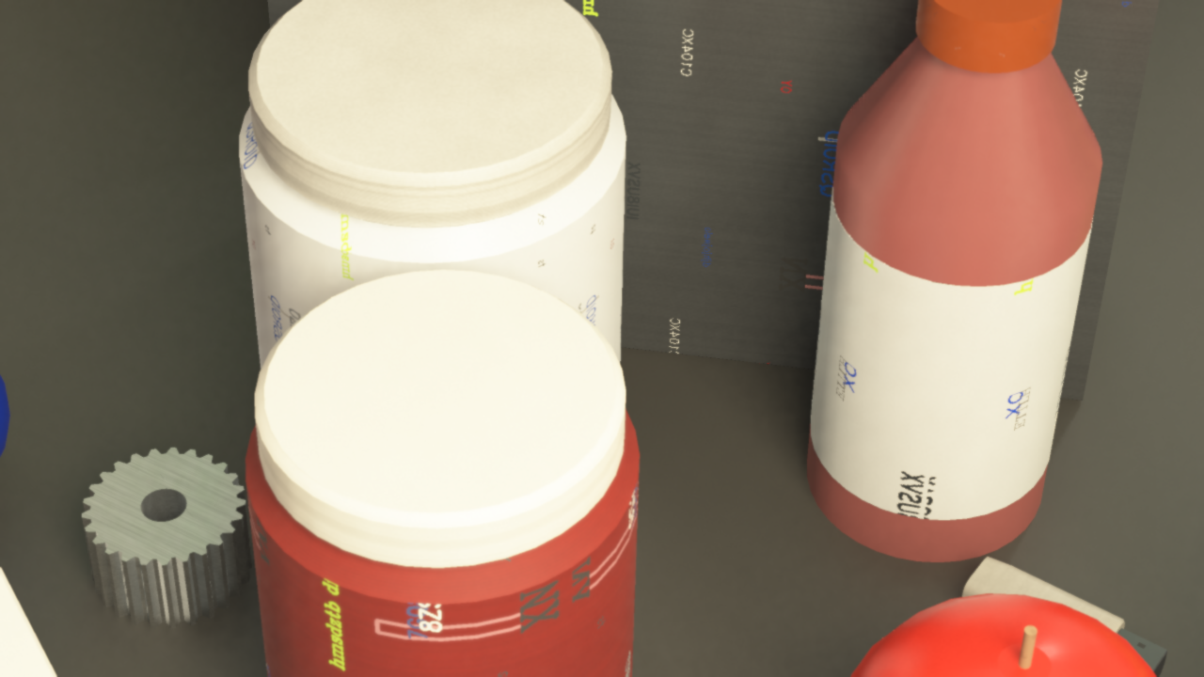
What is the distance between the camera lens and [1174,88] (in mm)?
780

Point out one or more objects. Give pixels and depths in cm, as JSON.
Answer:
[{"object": "jar", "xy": [444, 486], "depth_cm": 50.5}]

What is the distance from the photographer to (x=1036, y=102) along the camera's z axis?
56.6 cm

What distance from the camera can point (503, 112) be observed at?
0.57m

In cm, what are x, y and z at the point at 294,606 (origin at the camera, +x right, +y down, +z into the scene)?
(-6.1, 5.3, 52.8)

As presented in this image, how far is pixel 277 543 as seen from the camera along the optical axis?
0.52 meters

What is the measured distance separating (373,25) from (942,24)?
0.13 meters

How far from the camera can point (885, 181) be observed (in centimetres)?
57.5

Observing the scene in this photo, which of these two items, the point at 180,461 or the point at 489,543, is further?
the point at 180,461

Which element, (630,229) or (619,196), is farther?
(630,229)

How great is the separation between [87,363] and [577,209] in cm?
17.5

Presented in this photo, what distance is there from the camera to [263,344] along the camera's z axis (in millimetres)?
613

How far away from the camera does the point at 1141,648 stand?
609 mm

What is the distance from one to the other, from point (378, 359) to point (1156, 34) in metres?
0.36

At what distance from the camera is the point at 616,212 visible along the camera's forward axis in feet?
1.94

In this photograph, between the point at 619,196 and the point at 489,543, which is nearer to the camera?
the point at 489,543

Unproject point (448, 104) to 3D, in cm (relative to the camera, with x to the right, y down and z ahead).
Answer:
(-3.3, -5.0, 56.9)

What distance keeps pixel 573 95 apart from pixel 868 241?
0.241ft
